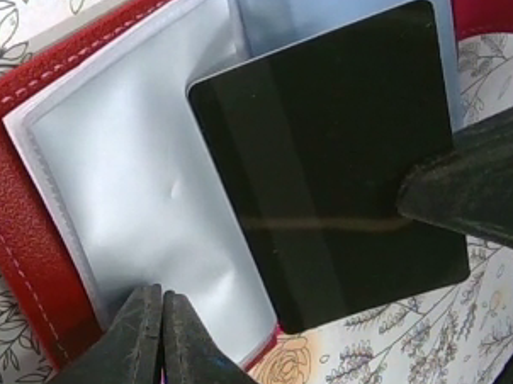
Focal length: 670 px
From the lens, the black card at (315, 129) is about 0.153 meters away.
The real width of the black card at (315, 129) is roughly 0.053 meters.
